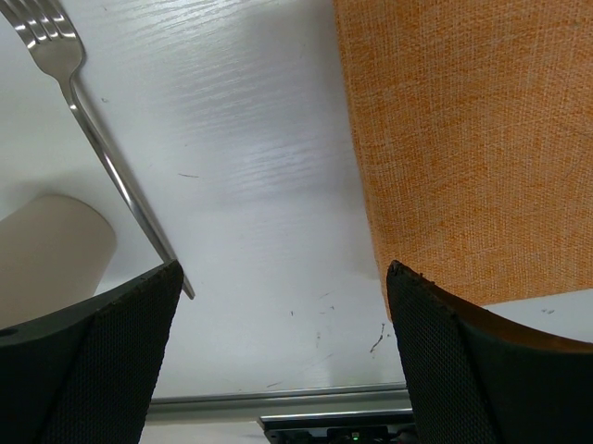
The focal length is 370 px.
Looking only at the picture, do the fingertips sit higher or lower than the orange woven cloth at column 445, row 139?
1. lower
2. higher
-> 1
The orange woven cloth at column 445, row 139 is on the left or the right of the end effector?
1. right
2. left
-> 1
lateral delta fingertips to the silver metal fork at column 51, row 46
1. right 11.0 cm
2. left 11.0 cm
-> 2
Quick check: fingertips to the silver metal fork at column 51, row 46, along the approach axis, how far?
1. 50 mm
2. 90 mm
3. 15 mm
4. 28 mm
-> 2
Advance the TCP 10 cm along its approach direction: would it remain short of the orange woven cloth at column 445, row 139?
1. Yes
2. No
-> 2
